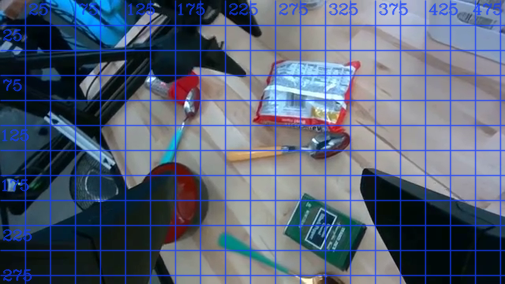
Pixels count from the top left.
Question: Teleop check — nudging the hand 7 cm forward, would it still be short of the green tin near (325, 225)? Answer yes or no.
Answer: Yes.

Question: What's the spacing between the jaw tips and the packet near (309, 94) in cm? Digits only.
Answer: 26.9

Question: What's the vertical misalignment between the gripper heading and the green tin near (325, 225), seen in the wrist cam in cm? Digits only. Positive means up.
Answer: -14.4

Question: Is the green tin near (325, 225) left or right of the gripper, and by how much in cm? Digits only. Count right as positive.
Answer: 7.7

